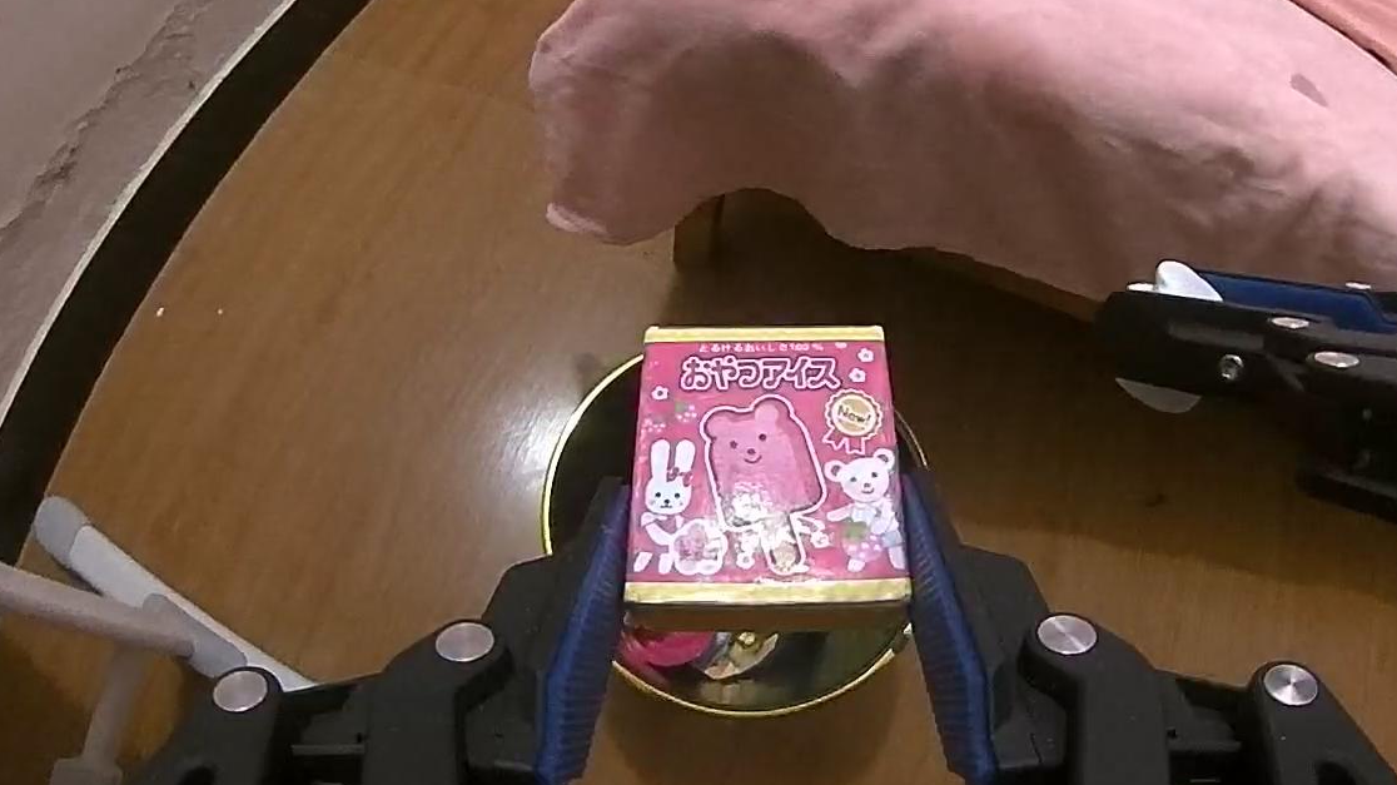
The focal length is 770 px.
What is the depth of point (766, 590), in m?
0.104
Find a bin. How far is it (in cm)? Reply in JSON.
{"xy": [854, 662], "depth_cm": 44.6}
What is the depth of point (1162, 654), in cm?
67.5
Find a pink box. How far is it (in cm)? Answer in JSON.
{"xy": [764, 463], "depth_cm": 11.6}
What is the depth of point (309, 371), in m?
0.687
